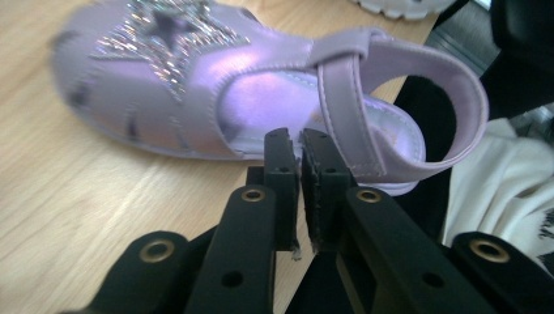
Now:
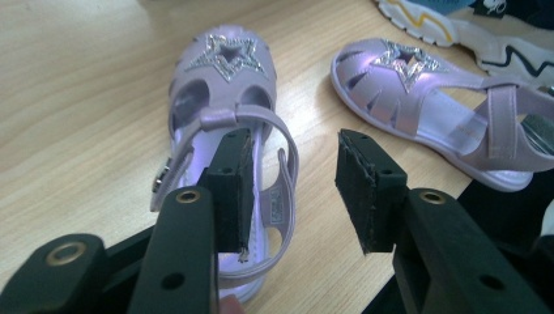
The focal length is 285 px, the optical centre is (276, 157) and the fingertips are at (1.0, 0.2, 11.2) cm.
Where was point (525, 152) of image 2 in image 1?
[397, 164]
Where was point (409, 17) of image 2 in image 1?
out of view
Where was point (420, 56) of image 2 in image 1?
[197, 20]
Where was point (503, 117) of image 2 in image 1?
[347, 115]
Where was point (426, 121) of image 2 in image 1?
[262, 119]
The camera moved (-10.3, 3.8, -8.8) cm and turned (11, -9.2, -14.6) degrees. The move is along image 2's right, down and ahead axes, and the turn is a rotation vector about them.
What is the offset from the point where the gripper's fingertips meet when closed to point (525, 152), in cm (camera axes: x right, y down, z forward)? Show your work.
Match in image 1: (397, 164)
Lens distortion: small
With the camera's turn undone = (397, 164) rotated by (-11, 9.2, 14.6) degrees = (447, 263)
Shift in y = 263 - 152 = 111 px
Pixels from centre = 263 - 157 = 106 px
Depth = (focal length × move down - pixels from centre × move ahead) / shift = (285 × 3.8 - 106 × (-8.8)) / 111 = (1083 - (-932.8)) / 111 = 2015.8 / 111 = 18.2 cm
Right of the camera ≈ 16.1 cm
Down from the camera ≈ -0.3 cm
Offset = (right, down, depth) - fingertips = (16.1, -0.3, 18.2) - (1.0, 0.2, 11.2) = (15.1, -0.5, 7.0) cm
Between the fingers? no
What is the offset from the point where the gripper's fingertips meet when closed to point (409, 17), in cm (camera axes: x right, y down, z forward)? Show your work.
Match in image 1: out of view, so can't triangulate
Estimated depth ≈ 27.4 cm
Right of the camera ≈ 12.9 cm
Down from the camera ≈ -13.6 cm
Offset = (right, down, depth) - fingertips = (12.9, -13.6, 27.4) - (1.0, 0.2, 11.2) = (11.9, -13.8, 16.2) cm
Between the fingers? no
